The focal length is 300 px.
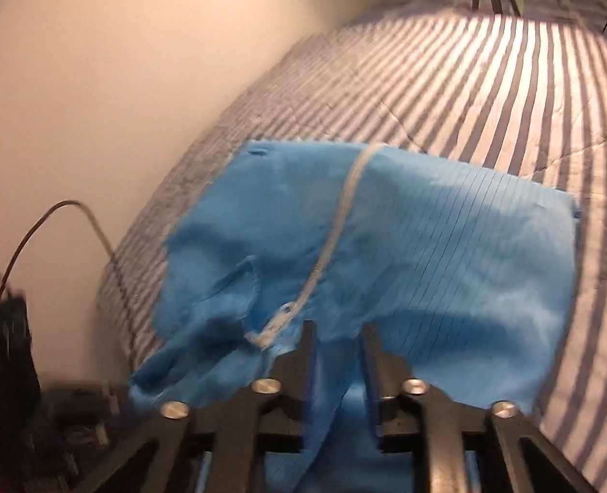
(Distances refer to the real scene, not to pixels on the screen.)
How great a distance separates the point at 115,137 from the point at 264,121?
27.8 cm

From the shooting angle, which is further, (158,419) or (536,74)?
(536,74)

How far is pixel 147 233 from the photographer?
430 millimetres

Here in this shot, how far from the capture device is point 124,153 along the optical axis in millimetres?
451

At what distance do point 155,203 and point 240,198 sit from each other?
0.291 m

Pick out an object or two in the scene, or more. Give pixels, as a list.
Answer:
- wall (87, 59)

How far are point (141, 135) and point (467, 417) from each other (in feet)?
1.929

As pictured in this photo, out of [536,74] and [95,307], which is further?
[95,307]

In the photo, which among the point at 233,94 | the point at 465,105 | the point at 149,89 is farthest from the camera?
the point at 233,94

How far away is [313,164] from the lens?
0.774 ft

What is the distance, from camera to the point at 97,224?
443 mm

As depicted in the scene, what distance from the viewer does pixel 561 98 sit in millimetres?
199

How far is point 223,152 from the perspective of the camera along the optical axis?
418 mm

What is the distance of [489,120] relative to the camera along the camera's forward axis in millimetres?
229

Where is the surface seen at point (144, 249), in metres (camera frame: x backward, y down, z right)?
(-0.406, 0.005, -0.239)

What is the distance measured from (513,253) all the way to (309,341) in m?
0.118

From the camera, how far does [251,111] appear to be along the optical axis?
1.507 ft

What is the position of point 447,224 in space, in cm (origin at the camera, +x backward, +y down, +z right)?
(-15.8, -1.3, 8.3)
